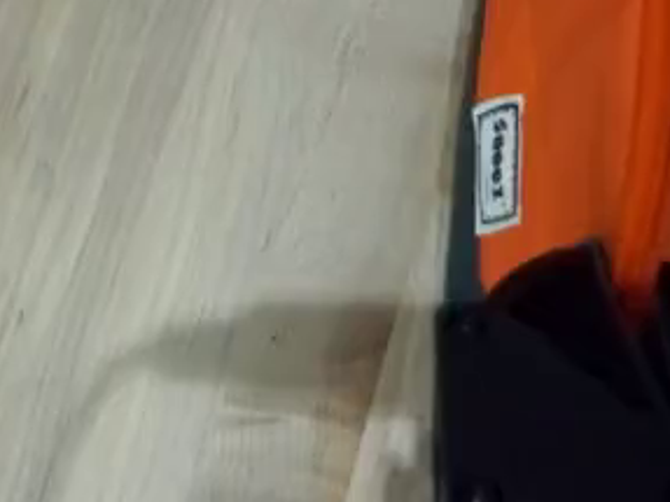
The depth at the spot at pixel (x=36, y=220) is 0.292 meters.
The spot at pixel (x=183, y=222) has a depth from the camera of 0.287 meters.
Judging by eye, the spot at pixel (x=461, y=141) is 0.281 meters from the camera.
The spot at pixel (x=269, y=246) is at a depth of 0.282 meters.
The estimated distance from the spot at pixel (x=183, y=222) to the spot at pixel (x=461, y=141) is 0.096 meters.
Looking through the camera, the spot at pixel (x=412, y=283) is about 0.275 meters away.
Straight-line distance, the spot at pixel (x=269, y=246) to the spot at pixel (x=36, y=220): 0.078 meters.
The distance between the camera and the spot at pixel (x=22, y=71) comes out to 0.302 meters.
